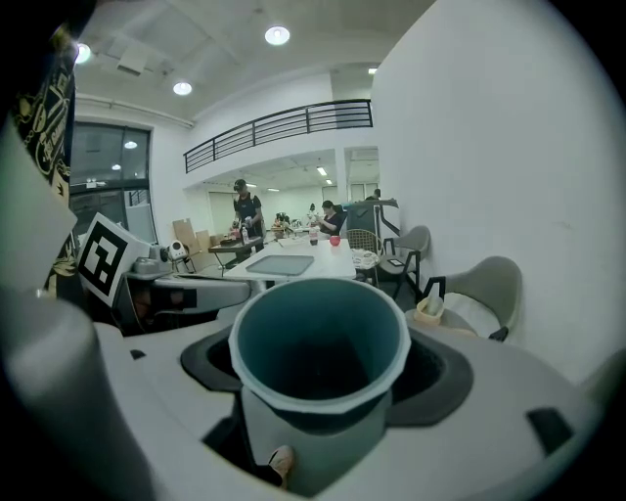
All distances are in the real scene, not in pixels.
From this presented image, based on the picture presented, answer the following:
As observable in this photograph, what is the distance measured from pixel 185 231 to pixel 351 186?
7.059 m

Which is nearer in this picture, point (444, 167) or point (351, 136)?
point (444, 167)

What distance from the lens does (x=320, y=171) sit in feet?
15.048

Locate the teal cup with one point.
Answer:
(321, 396)

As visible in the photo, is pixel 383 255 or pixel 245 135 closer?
pixel 383 255

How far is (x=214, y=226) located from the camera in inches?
219.22

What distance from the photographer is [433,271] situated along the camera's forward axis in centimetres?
115.8

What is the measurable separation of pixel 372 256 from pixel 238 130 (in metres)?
4.881

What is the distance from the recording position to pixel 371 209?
167.8cm

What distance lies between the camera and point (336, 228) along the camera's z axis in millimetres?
2343

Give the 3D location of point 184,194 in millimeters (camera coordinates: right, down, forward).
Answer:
(-4833, -1965, 4108)

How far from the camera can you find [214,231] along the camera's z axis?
18.250 feet

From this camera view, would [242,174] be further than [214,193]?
No

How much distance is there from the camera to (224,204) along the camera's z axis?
6.044 meters

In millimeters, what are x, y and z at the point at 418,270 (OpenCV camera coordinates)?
(915, 202, 1194)

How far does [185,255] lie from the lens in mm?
2594

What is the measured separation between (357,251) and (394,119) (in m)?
1.991

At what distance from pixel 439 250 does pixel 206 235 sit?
685.3 cm
